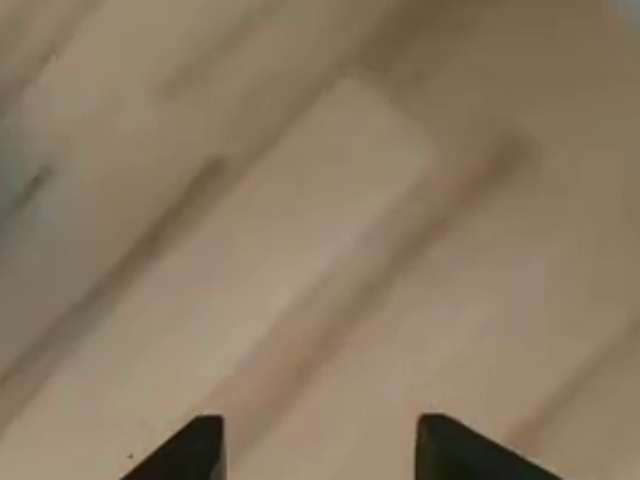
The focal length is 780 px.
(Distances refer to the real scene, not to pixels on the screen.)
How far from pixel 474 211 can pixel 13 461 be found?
18.5 cm

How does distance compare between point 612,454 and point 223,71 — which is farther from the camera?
point 612,454

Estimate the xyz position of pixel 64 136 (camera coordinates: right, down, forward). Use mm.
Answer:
(-84, -34, 254)

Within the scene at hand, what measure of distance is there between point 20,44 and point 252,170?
8.4cm

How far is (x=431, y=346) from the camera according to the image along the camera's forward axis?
278mm

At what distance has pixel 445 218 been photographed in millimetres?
272

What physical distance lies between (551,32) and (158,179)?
13.7cm

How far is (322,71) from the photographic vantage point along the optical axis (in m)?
0.260

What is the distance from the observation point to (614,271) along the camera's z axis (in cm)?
28.2

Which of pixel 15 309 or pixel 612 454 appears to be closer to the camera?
pixel 15 309

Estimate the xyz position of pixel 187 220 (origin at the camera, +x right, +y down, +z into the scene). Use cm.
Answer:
(-4.5, -0.6, 26.2)

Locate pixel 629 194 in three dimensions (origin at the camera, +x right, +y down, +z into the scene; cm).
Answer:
(10.5, -1.5, 27.8)

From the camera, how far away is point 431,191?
27.0 cm

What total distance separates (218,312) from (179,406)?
1.47 inches

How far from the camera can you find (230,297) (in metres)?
0.268

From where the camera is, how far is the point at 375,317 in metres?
0.274

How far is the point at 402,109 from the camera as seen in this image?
10.43 inches

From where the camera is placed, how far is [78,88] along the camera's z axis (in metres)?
0.252

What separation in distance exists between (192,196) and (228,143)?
0.069 ft

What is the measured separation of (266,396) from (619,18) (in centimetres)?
17.3
